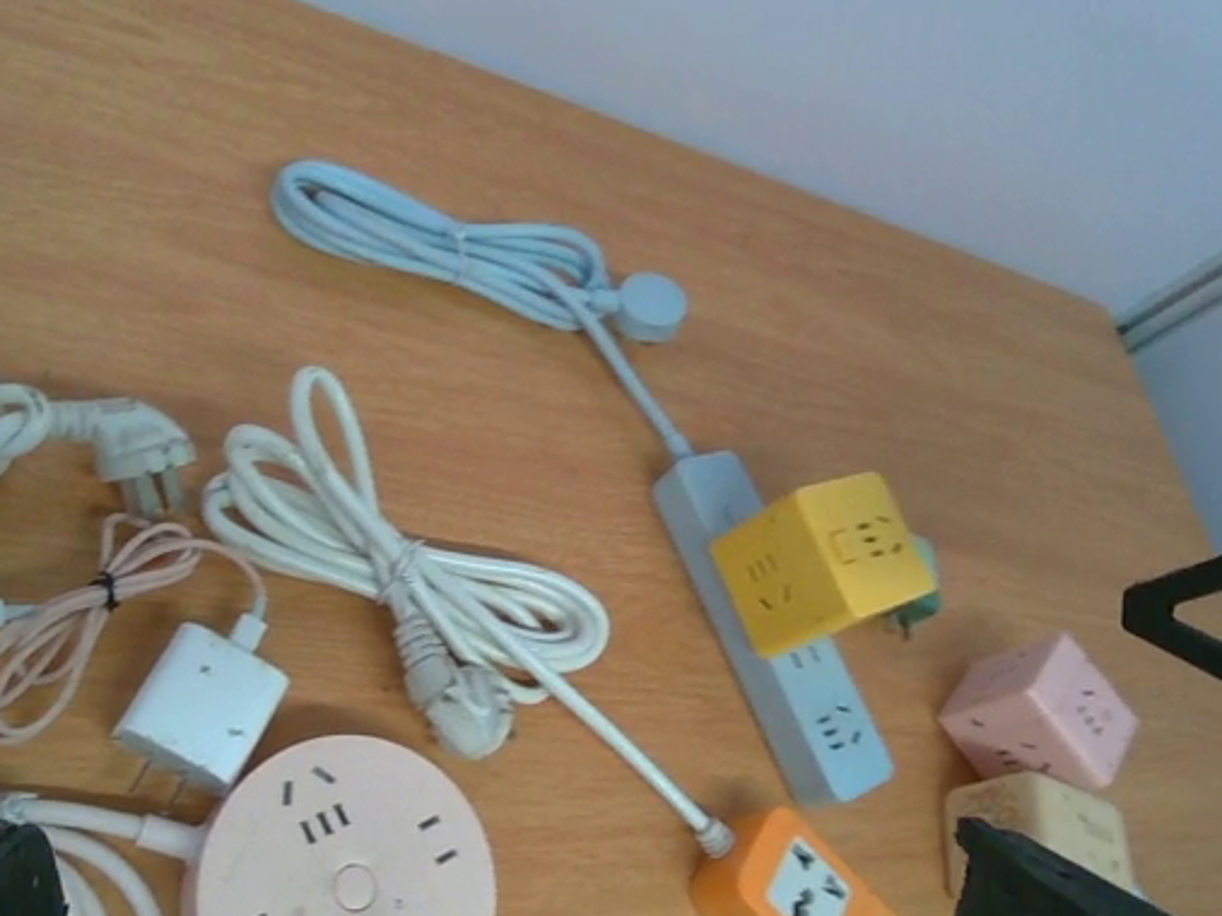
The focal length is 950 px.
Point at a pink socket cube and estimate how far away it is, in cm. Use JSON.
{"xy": [1032, 707], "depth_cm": 45.4}
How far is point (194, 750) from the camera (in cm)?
30.0
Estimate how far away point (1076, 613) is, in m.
0.600
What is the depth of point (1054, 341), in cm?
74.9
